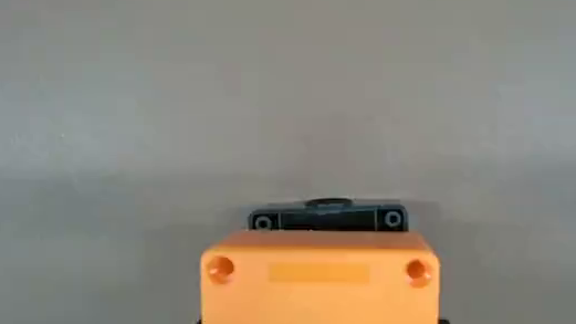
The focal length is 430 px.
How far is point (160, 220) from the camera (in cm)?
21.6
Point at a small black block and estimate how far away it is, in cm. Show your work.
Position in the image: (327, 218)
Edges: (251, 213), (407, 215)
Span in pixels = √((407 - 251)² + (215 - 213)²) = 156 px
Physical span ≈ 6.8 cm
Distance = focal length · physical span / span in pixels = 430 · 6.8 / 156 = 18.7 cm
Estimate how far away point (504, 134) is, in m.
0.21
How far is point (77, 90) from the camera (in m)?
0.21
